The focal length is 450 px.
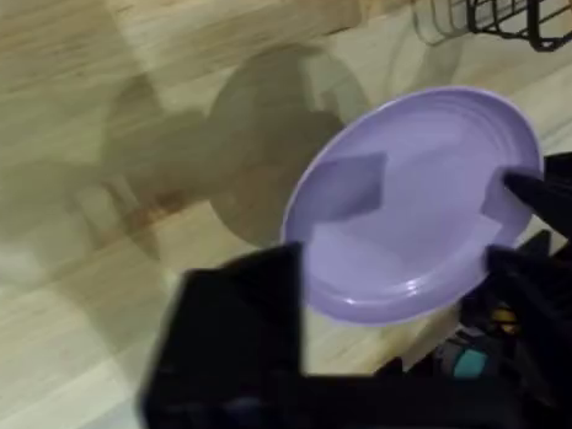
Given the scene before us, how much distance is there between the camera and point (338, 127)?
418 mm

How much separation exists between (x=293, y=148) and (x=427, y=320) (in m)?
0.343

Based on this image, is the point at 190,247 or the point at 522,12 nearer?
the point at 190,247

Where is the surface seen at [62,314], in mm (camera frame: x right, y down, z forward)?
(-166, 74, 334)

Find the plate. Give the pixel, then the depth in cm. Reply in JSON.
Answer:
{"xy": [415, 202], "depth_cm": 29.4}

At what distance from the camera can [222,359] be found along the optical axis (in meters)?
0.113

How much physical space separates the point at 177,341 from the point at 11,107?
0.770 ft

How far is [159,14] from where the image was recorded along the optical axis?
307 mm

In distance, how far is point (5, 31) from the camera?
0.873 ft

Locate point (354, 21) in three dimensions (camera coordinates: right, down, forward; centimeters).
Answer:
(6.0, -16.8, 39.1)

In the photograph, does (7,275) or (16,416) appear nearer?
(7,275)

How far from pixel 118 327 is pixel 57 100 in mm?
180

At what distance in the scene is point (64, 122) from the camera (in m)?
0.297

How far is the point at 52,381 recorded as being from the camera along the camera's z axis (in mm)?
346

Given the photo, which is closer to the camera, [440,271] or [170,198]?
[440,271]

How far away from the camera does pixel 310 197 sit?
270 millimetres

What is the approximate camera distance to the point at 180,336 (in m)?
0.120

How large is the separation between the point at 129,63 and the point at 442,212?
23.4 cm
